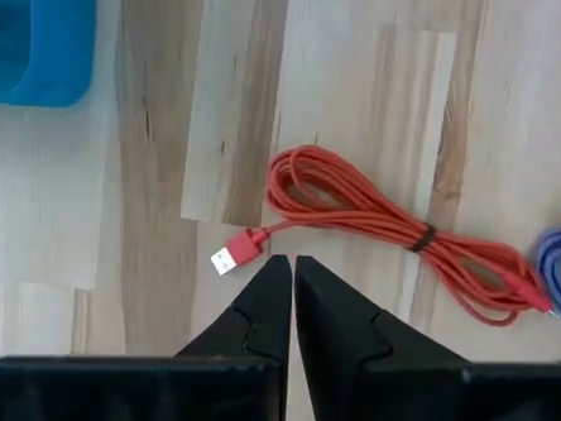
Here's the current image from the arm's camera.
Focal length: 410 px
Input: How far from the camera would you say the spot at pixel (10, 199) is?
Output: Approximately 21.7 centimeters
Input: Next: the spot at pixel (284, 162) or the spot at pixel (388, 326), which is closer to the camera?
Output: The spot at pixel (388, 326)
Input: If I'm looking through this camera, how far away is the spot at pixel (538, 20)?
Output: Approximately 21.4 centimeters
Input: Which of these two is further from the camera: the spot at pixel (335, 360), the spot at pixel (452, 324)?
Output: The spot at pixel (452, 324)
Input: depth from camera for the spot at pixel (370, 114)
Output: Approximately 21.7 centimeters
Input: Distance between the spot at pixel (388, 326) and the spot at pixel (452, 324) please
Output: Approximately 18.4 centimeters
